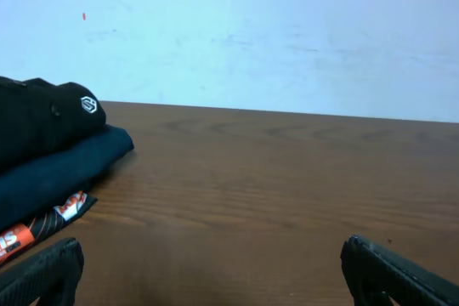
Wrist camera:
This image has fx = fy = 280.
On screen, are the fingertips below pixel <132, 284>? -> No.
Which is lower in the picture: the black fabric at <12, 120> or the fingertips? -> The fingertips.
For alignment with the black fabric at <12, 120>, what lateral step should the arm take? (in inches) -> Left by 7.2 inches.
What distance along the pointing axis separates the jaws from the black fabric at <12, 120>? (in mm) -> About 165 millimetres.
